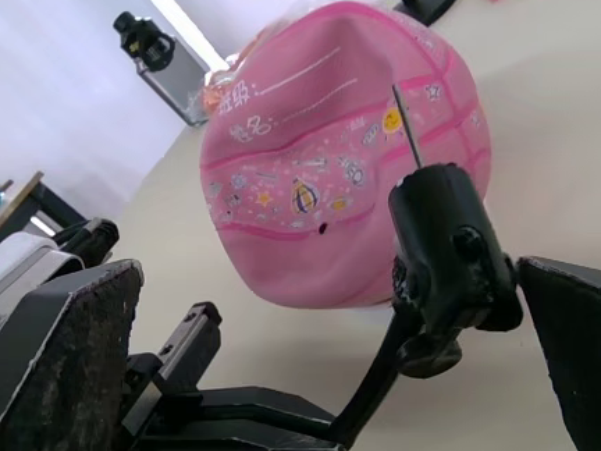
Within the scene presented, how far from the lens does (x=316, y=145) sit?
0.316 metres

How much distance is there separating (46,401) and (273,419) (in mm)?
105

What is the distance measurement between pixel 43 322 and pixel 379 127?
22.9 centimetres

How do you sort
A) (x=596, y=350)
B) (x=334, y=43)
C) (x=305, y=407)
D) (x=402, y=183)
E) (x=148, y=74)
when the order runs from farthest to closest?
(x=148, y=74) → (x=334, y=43) → (x=305, y=407) → (x=402, y=183) → (x=596, y=350)

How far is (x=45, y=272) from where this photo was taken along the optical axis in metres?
0.169

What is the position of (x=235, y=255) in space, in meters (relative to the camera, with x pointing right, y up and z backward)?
(-0.038, -0.018, -0.322)

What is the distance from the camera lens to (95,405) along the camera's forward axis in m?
0.077

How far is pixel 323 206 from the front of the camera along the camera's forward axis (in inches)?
12.21

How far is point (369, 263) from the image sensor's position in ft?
0.855

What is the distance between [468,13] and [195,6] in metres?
0.560

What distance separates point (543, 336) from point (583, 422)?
0.016 m

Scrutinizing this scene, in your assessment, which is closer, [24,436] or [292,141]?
[24,436]

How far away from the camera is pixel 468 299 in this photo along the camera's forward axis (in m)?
0.093

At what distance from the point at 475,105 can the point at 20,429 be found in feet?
0.829

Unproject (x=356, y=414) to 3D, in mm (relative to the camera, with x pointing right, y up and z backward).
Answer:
(14, -48, -138)

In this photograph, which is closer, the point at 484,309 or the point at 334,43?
the point at 484,309

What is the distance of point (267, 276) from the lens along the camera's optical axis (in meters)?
0.307

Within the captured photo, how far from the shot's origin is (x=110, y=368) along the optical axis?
84mm

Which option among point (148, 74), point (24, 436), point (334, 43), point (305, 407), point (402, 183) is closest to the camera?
point (24, 436)

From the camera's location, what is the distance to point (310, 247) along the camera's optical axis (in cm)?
30.4

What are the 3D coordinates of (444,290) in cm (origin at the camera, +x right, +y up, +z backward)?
(2.5, -1.1, -9.5)

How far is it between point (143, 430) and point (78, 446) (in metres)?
0.114

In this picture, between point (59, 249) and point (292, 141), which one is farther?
point (292, 141)
